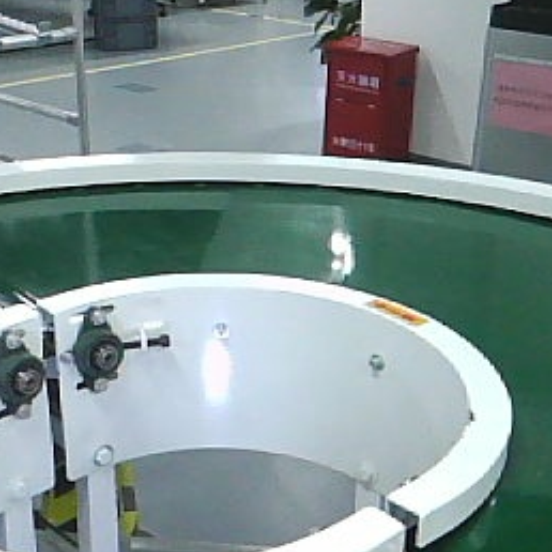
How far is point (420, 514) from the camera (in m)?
0.850
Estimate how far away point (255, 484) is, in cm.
234.6
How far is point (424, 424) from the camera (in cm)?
115.7
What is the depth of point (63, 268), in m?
1.411
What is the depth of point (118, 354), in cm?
125.5
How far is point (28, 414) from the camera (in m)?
1.215
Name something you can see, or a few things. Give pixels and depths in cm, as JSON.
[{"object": "white inner conveyor ring", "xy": [167, 446], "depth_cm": 135.0}]
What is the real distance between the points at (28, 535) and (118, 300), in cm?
30.3
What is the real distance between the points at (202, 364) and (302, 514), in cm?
102.8
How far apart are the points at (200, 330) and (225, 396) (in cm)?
9.8
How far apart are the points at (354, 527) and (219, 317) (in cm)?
51.4
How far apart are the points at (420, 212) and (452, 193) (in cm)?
5.7
